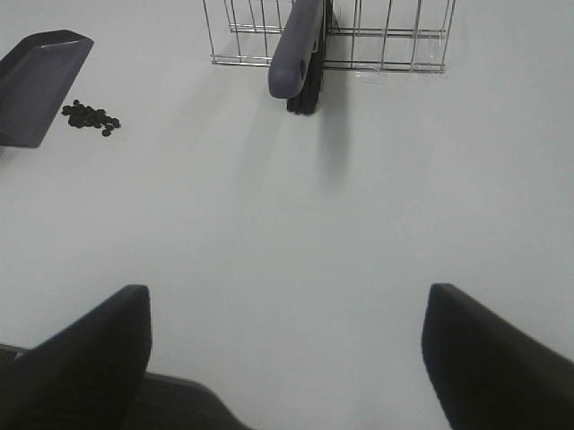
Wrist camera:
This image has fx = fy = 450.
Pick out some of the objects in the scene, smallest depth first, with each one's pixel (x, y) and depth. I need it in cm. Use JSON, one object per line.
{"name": "black brush", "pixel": [295, 74], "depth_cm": 34.8}
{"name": "black dustpan", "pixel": [37, 75], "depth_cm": 60.7}
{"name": "metal wire rack", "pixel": [412, 36], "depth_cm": 61.3}

